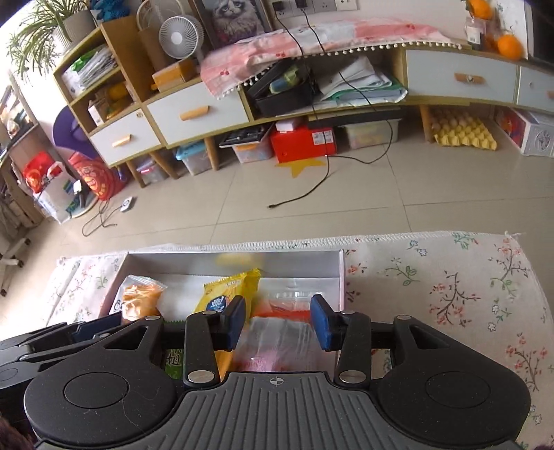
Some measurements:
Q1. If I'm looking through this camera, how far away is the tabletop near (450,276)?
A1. about 20.5cm

